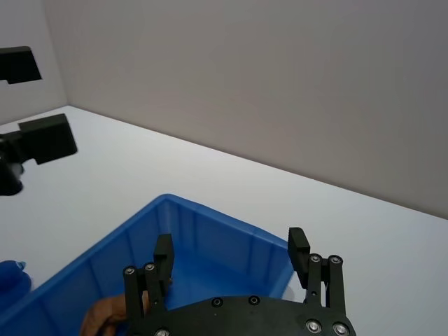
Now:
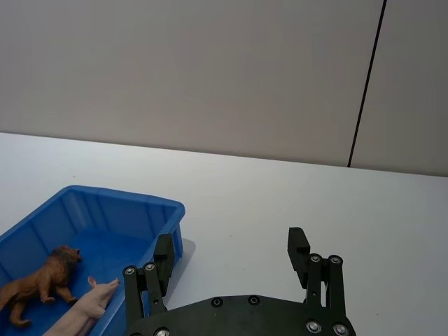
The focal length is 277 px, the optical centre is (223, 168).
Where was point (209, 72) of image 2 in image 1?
[329, 88]
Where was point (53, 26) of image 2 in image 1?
[166, 16]
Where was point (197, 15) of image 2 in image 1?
[333, 21]
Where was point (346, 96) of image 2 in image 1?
out of view
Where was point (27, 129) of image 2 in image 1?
[115, 114]
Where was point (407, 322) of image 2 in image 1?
out of view
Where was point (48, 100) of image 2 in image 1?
[142, 90]
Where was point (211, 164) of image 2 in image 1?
[306, 191]
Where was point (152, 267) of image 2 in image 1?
on the gripper
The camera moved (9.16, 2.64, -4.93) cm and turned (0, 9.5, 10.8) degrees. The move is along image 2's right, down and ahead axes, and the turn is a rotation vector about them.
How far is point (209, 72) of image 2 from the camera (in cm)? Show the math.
Same point in image 1: (329, 88)
Lens distortion: small
Without the rotation = (329, 88) rotated by (0, -9.5, -10.8) degrees = (264, 78)
Disparity in x = 264 - 209 = 55 px
Pixels from centre = 264 - 223 = 41 px
Depth = (focal length * move right - pixels from centre * move ahead) / disparity = (277 * 9.16 - 41 * (-4.93)) / 55 = (2537.32 - (-202.13)) / 55 = 2739.45 / 55 = 49.8 cm
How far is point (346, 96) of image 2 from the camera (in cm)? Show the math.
Same point in image 1: out of view, so can't triangulate
Estimated depth: about 44.9 cm
